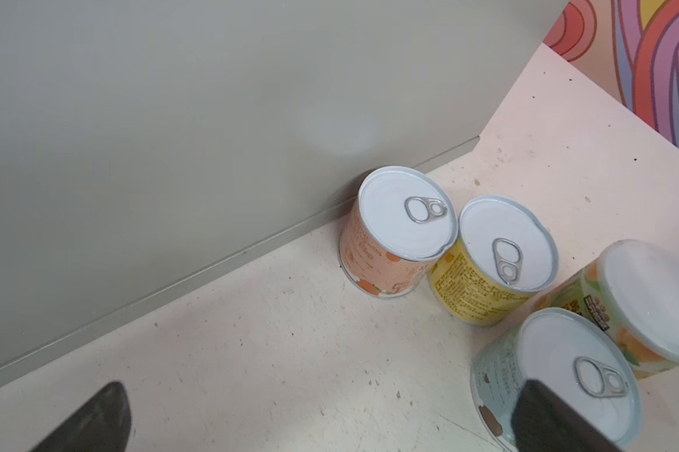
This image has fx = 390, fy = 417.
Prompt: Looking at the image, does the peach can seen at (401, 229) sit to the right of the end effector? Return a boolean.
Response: True

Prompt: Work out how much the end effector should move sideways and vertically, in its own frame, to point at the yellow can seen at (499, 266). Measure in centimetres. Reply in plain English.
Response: In the tool frame, pointing the fingers straight at the yellow can seen at (499, 266) calls for a shift of 12.6 cm to the right and 8.2 cm down.

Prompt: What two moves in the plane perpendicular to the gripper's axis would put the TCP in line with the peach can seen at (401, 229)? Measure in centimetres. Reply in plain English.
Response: To line the gripper up with the peach can seen at (401, 229) in its own frame, it should move 5.9 cm to the right and 6.2 cm down.

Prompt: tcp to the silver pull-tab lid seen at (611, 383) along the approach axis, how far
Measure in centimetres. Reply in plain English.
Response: Projected onto the approach axis, the distance from the fingertips to the silver pull-tab lid seen at (611, 383) comes to 9.8 cm.

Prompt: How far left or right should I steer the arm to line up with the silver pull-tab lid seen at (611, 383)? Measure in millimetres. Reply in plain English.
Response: Measured sideways from the fingers, the position of the silver pull-tab lid seen at (611, 383) is 178 mm to the right.

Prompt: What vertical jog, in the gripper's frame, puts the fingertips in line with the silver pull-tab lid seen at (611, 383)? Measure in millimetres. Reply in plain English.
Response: The TCP, moving up or down in the gripper's own frame to center on the silver pull-tab lid seen at (611, 383), needs to go 120 mm down.

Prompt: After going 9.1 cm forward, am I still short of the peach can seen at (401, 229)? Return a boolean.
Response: True

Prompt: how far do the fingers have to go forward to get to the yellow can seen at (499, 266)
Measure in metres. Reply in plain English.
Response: For the fingertips to be even with the yellow can seen at (499, 266), the arm must advance 0.156 m.

